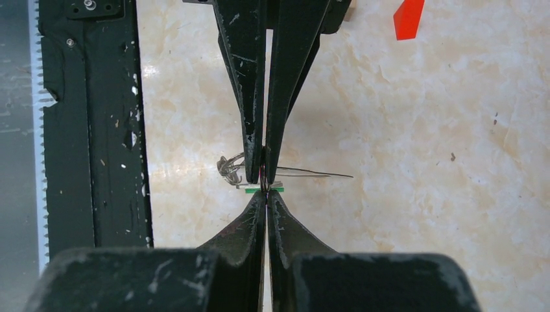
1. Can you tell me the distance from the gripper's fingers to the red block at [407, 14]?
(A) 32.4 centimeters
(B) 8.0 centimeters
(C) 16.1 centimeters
(A)
